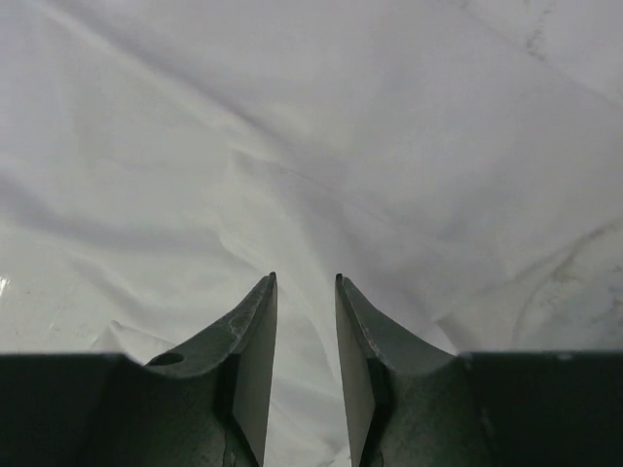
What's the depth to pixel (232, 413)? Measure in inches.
Measured from the camera, pixel (232, 413) is 2.6 inches away.

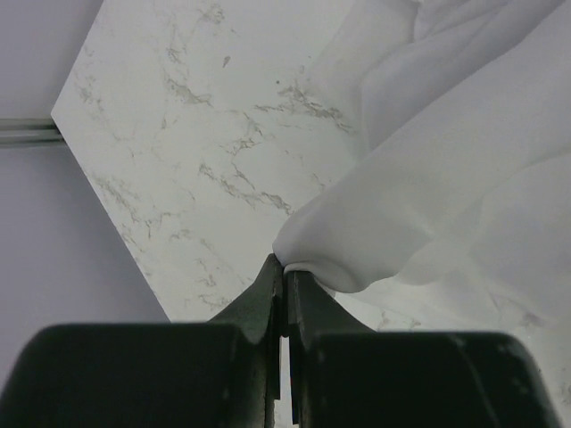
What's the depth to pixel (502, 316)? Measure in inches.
Measured from the camera, pixel (502, 316) is 9.3 inches away.

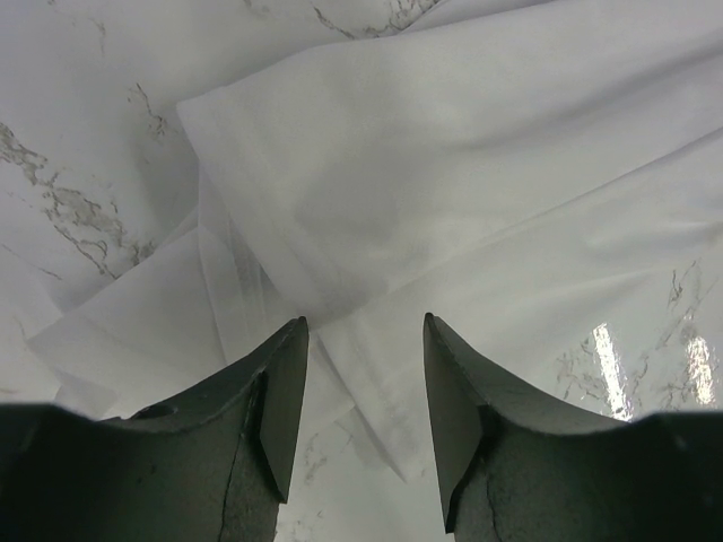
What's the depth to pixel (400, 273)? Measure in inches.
Measured from the camera, pixel (400, 273) is 7.4 inches away.

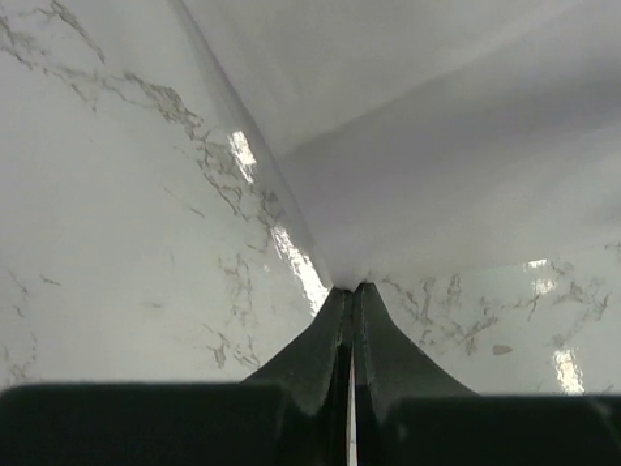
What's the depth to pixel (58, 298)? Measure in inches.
Measured from the camera, pixel (58, 298) is 9.5 inches away.

